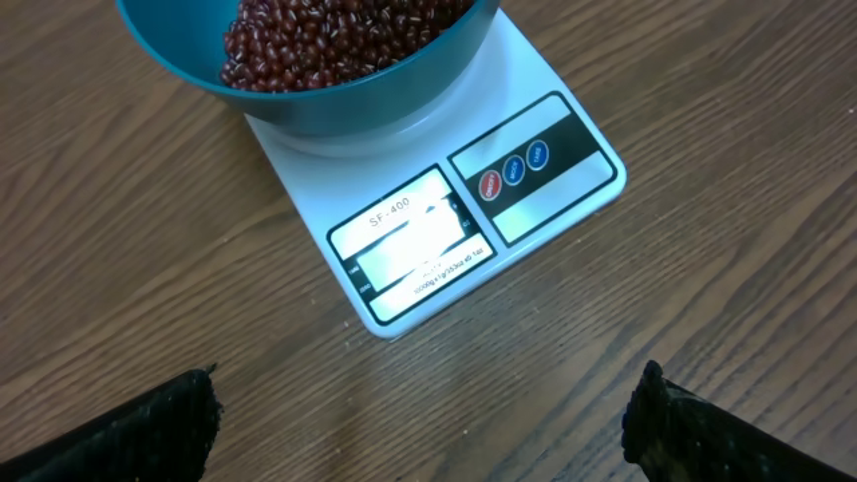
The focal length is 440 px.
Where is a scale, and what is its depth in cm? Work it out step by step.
Pixel: (433, 196)
Opposite edges: (313, 233), (562, 82)
Span in pixels = √((562 − 313)² + (233 − 82)²) = 291 px
Real span ≈ 15.0 cm
Distance from the camera = focal length × real span ÷ span in pixels = 440 × 15.0 ÷ 291 = 22.7 cm
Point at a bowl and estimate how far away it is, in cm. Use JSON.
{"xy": [177, 27], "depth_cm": 19.0}
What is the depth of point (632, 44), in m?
0.248
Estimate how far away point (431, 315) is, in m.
0.211
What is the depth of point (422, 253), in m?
0.214
